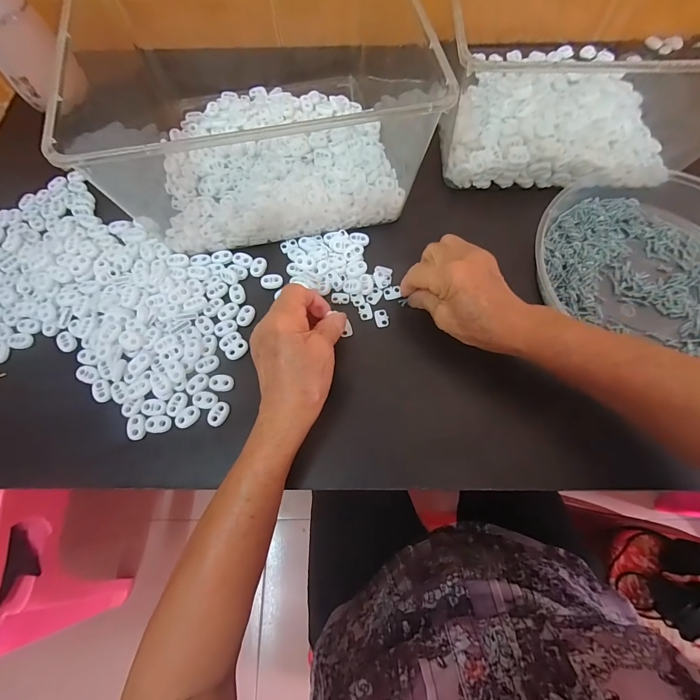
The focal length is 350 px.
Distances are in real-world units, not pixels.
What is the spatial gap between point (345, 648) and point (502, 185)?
52.4cm

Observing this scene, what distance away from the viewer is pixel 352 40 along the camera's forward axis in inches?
18.01

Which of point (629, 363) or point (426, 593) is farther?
point (426, 593)

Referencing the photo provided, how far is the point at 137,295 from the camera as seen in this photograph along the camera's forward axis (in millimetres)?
351

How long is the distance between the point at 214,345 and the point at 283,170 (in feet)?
0.714

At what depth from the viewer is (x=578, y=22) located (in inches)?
19.53

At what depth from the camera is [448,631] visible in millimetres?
266

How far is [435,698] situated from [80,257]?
0.481 metres

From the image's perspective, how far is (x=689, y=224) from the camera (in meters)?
0.383

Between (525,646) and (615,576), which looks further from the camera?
(615,576)

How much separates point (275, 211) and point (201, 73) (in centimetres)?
31.7

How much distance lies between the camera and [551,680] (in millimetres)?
215

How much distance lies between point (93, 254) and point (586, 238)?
1.716 feet

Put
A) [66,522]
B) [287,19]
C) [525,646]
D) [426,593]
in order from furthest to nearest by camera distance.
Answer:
[66,522] → [287,19] → [426,593] → [525,646]

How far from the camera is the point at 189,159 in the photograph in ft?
1.349

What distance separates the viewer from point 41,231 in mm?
394

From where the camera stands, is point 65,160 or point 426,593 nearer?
point 65,160

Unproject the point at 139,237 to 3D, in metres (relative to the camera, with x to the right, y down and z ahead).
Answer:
(-0.225, -0.120, 0.377)

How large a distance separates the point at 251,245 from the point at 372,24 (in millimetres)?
319

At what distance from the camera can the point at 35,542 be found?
690 mm

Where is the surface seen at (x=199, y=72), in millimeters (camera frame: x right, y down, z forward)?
(-213, -394, 501)

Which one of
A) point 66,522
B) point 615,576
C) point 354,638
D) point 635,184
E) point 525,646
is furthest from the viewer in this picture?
point 66,522

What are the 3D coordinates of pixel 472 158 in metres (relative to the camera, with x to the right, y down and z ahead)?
(0.133, -0.208, 0.382)
